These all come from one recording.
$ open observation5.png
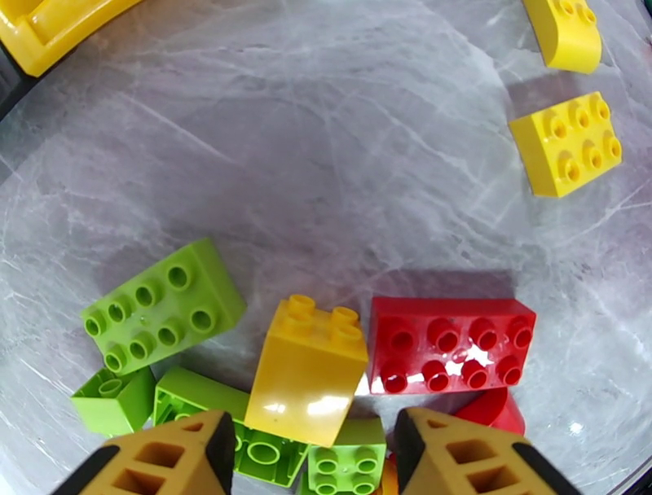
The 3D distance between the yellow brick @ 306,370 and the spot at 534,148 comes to 112 mm.
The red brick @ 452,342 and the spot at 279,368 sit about 58 mm from each other.
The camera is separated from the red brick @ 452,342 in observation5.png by 107 mm.
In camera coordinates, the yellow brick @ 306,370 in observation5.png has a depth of 99 mm.
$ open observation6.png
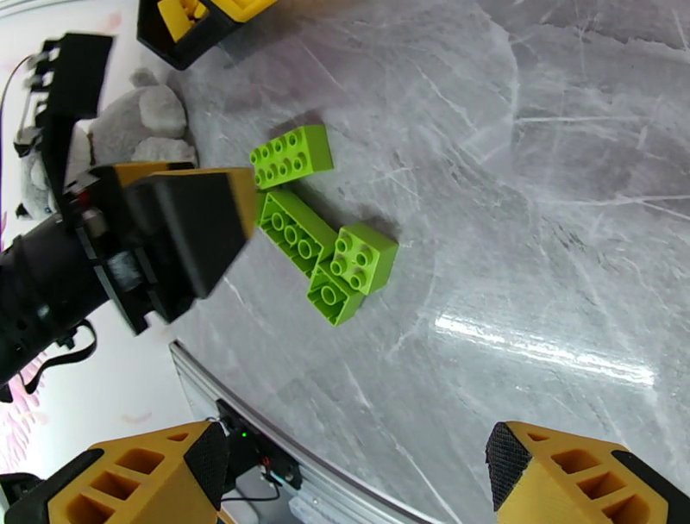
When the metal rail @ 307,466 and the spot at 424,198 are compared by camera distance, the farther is the metal rail @ 307,466.
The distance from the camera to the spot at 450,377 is 219 mm.
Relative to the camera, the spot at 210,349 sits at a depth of 495 mm.
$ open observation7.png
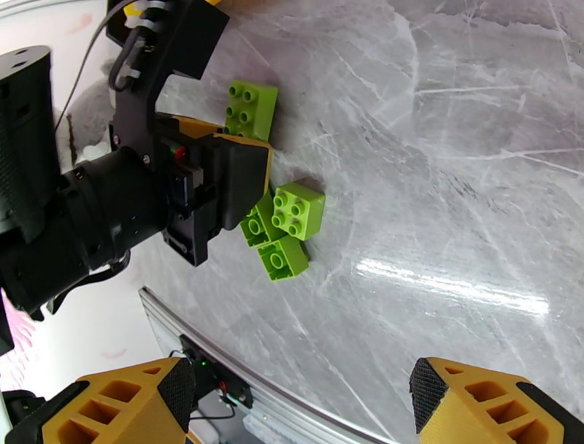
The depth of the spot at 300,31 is 190 mm.
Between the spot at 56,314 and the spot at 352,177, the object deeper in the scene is the spot at 56,314.
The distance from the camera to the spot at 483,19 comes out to 113 mm.
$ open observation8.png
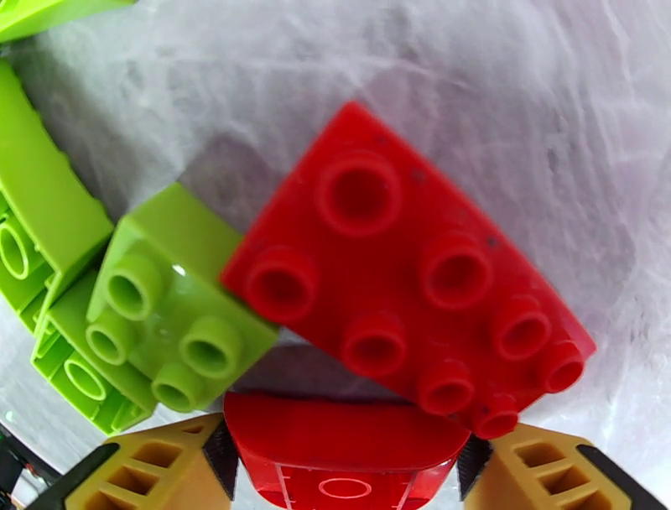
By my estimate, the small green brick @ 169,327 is 54 mm from the camera.
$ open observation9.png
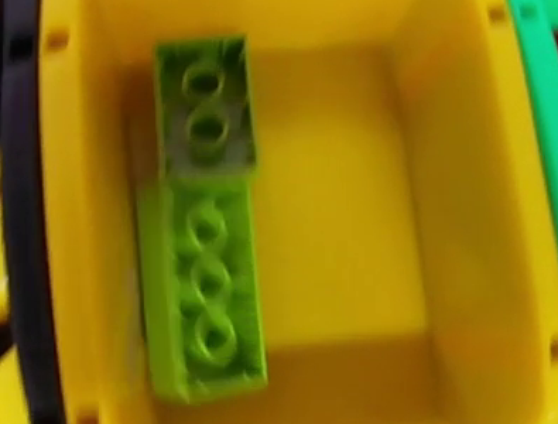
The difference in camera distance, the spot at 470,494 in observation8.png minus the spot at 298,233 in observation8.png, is 30 mm.
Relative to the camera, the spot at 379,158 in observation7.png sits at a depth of 188 mm.
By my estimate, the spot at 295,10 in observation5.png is 107 mm from the camera.
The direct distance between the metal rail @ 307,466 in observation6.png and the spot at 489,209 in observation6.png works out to 379 mm.
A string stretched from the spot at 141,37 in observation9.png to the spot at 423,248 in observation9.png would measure 119 mm.
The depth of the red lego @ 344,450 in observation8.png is 69 mm.
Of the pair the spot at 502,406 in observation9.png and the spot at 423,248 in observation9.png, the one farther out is the spot at 423,248 in observation9.png.
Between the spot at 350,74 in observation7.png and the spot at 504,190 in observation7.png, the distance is 118 mm.
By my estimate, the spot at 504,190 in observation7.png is 142 mm from the camera.
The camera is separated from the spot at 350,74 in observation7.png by 179 mm.
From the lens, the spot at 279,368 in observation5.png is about 100 mm away.
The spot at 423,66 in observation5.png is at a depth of 110 mm.
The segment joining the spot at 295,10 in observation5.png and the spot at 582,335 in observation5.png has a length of 198 mm.
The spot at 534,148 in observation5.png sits 102 mm from the camera.
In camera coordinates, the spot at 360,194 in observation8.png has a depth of 42 mm.
